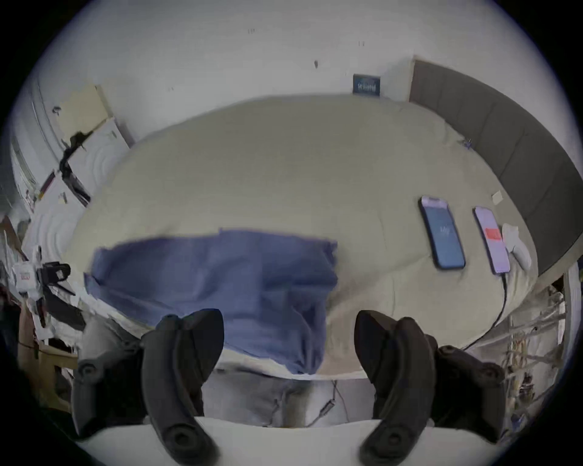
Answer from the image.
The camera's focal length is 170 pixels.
Input: depth of point 376,139
Round it. Write numbers in words.
Output: Forty-two centimetres
Input: Estimate depth: point 205,264. Round it. Write numbers in words.
Output: Twenty-eight centimetres
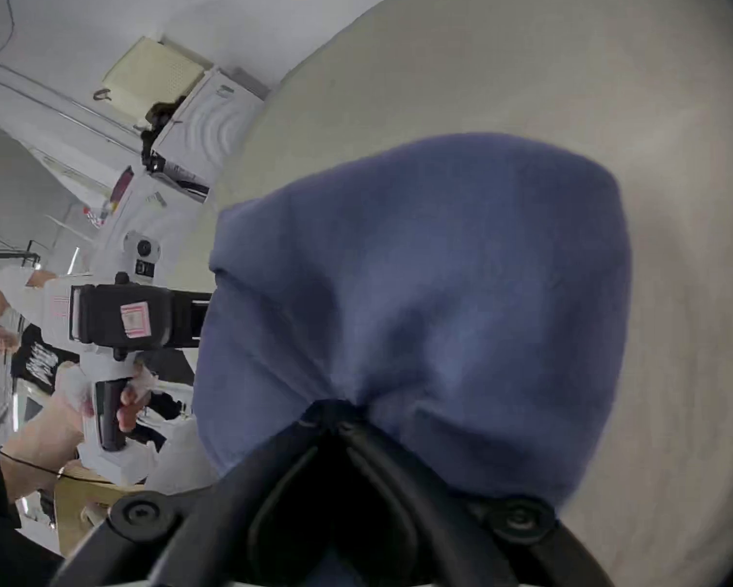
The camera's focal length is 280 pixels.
Input: depth of point 230,138
Round it. Write numbers in words.
Output: One hundred six centimetres
Input: Estimate depth: point 123,145. Round it. Write numbers in words.
Output: One hundred twenty-four centimetres
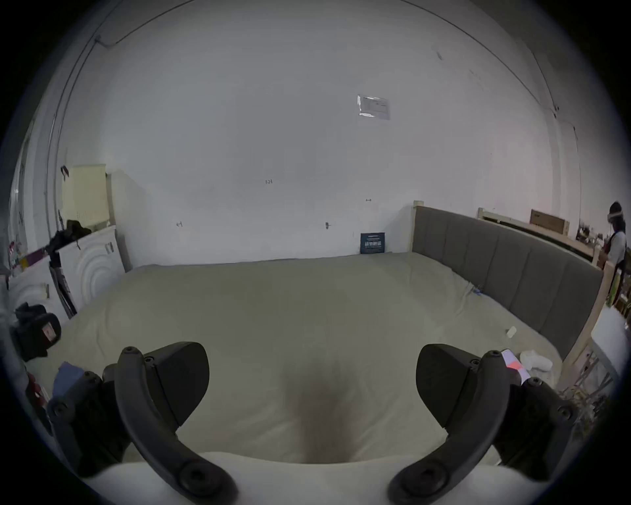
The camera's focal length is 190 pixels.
Input: depth of point 383,362
Round it. Write numbers in words.
Output: Thirty-nine centimetres
Input: Estimate depth: point 173,346. Round it. Write numbers in words.
Output: Six centimetres
